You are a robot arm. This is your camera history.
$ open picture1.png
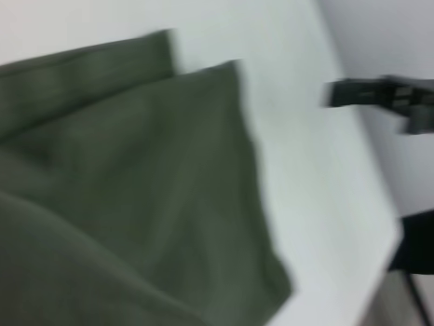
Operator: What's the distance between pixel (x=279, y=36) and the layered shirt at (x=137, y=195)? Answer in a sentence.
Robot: Measured point to point, pixel (x=279, y=36) and the layered shirt at (x=137, y=195) are 0.402 m apart.
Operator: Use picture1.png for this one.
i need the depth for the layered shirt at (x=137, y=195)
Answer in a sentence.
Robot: In camera coordinates, the layered shirt at (x=137, y=195) has a depth of 0.354 m.
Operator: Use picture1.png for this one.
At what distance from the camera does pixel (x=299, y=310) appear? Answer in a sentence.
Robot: From the lens, pixel (x=299, y=310) is about 0.533 m away.
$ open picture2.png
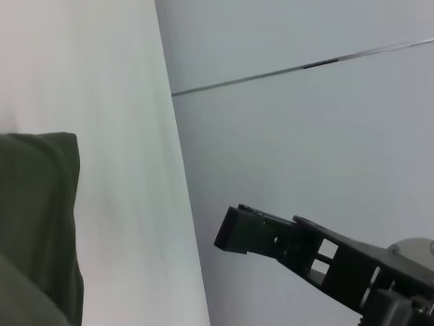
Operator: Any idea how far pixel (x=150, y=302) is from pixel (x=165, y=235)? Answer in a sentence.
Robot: The distance of pixel (x=150, y=302) from pixel (x=165, y=235) is about 0.086 m.
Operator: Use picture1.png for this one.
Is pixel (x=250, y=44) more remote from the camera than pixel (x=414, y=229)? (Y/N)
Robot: N
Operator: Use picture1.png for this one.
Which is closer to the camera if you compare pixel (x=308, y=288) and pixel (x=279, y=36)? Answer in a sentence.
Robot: Of pixel (x=308, y=288) and pixel (x=279, y=36), the lower depth value goes to pixel (x=308, y=288).
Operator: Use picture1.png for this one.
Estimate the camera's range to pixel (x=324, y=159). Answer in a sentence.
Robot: The distance from the camera to pixel (x=324, y=159) is 0.694 m.
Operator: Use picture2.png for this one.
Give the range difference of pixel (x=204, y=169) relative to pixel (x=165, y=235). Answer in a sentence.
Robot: Along the optical axis, pixel (x=204, y=169) is offset behind pixel (x=165, y=235) by 0.138 m.
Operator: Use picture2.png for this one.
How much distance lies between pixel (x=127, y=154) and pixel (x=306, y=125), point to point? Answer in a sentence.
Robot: The straight-line distance between pixel (x=127, y=154) and pixel (x=306, y=125) is 0.256 m.
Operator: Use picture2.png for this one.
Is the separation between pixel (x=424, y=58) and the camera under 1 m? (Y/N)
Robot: Y
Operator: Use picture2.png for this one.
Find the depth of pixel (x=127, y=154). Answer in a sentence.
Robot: The camera sees pixel (x=127, y=154) at a depth of 0.483 m.
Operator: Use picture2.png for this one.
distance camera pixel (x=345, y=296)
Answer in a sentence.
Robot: The image puts pixel (x=345, y=296) at a depth of 0.317 m.
